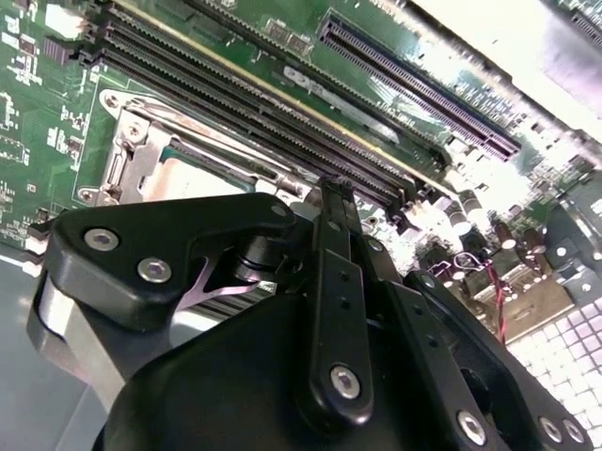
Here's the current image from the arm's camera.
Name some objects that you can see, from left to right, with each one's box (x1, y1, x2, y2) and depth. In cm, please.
- green motherboard: [0, 0, 588, 247]; 13.5 cm
- red wire: [485, 261, 506, 346]; 16.6 cm

